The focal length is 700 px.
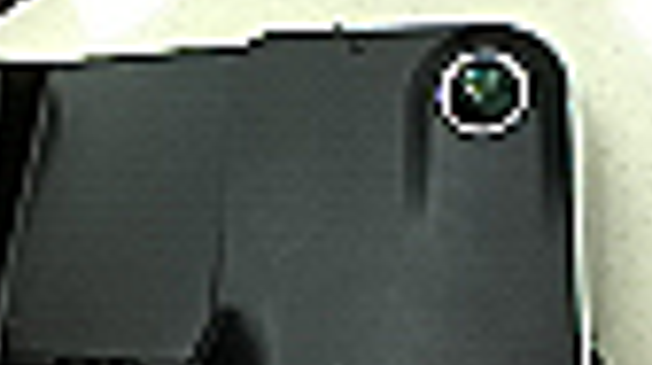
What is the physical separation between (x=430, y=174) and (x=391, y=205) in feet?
0.103

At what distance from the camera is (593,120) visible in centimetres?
68.9

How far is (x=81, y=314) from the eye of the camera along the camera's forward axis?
1.667 ft

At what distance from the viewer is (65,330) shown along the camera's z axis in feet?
1.668

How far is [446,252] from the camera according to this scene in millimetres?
430

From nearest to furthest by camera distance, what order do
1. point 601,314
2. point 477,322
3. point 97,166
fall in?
1. point 477,322
2. point 97,166
3. point 601,314

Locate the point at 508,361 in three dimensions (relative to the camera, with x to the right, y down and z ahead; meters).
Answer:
(0.108, 0.105, 0.407)

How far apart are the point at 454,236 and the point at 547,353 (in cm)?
8.7

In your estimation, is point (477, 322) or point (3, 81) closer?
point (477, 322)

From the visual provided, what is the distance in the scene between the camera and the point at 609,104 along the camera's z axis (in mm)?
689

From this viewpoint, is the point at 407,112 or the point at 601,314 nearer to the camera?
the point at 407,112

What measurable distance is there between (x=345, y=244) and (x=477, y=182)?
92 mm

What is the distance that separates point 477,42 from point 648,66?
1.057 feet

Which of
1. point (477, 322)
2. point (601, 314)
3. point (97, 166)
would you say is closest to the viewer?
point (477, 322)

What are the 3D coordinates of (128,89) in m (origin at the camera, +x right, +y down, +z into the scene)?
(-0.152, -0.072, 0.547)

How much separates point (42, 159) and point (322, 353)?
10.95 inches

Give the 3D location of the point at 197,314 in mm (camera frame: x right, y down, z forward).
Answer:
(-86, 90, 478)

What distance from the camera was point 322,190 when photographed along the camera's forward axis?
46.0cm

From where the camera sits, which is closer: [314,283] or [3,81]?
[314,283]

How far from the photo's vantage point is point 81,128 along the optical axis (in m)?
0.551

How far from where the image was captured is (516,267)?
1.367 feet

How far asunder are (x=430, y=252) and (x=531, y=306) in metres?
0.068

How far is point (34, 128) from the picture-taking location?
56.4 cm
